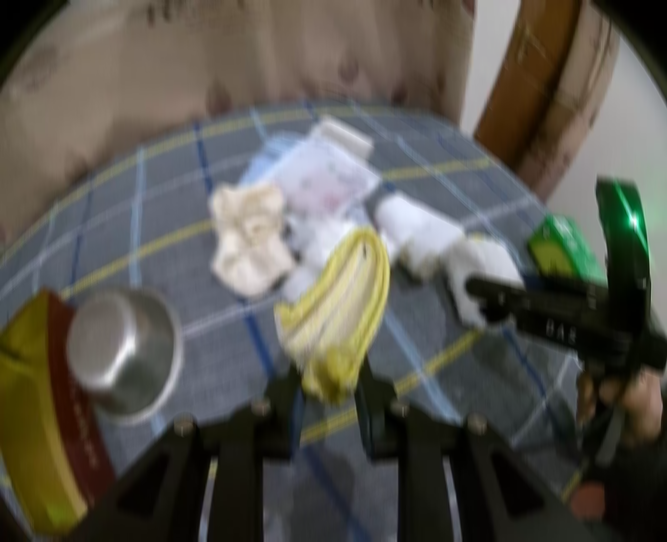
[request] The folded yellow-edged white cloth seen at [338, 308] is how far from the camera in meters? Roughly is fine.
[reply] 0.10 m or so.
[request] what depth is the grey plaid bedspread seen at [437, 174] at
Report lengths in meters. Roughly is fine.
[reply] Depth: 0.33 m.
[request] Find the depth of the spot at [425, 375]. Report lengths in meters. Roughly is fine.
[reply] Estimated at 0.18 m.
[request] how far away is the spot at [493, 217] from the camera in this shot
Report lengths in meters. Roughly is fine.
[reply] Approximately 0.29 m.
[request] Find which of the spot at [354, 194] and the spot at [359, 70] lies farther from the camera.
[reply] I think the spot at [359, 70].
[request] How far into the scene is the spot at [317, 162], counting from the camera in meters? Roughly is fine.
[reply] Its depth is about 0.22 m.
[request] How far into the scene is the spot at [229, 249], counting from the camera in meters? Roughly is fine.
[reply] The depth is 0.19 m.
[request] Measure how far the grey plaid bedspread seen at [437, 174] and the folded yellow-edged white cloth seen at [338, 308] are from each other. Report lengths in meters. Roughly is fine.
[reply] 0.33 m or so.
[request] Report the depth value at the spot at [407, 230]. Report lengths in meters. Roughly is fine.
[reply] Roughly 0.22 m.
